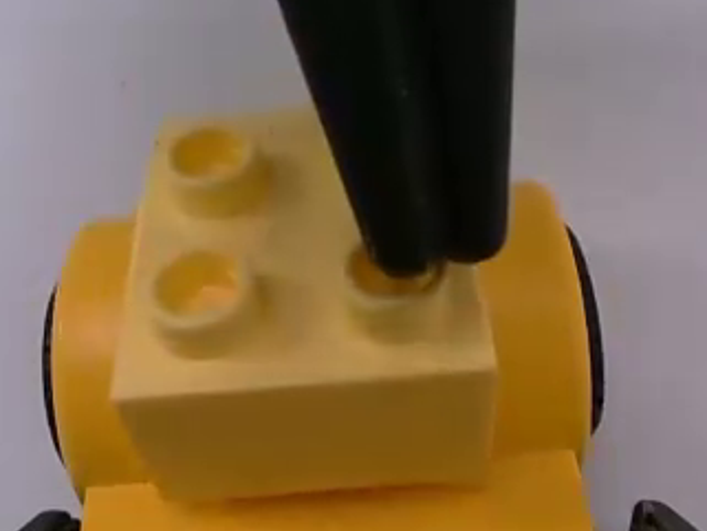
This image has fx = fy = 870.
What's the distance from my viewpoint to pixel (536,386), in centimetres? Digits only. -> 8.8
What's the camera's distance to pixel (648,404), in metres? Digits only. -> 0.114
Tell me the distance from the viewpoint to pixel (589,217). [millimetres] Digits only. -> 132
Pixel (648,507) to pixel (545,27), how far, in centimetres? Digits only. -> 9.7
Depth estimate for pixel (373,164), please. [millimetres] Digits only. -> 62
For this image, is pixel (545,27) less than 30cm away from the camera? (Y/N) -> Y
